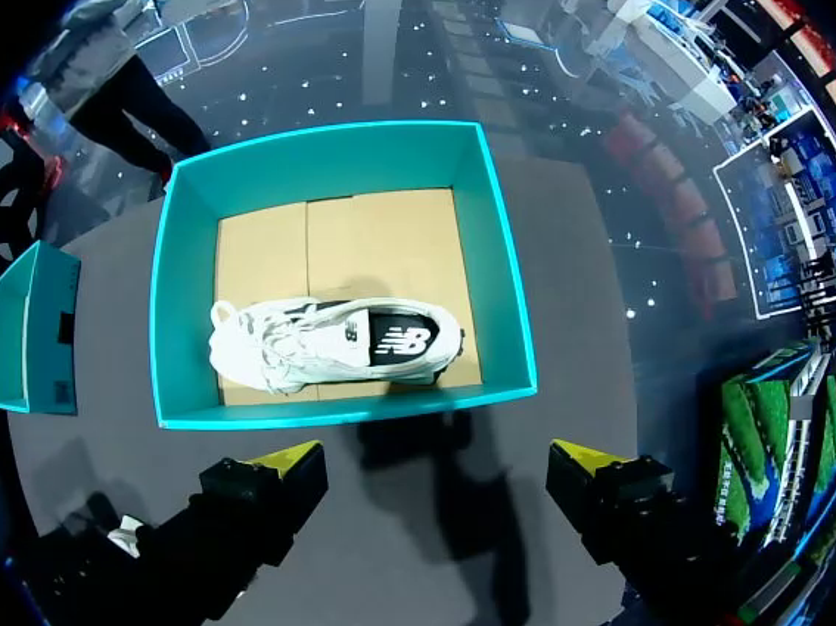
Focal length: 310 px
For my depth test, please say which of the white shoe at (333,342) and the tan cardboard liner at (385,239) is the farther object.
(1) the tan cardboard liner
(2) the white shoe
1
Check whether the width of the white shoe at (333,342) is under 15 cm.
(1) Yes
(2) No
1
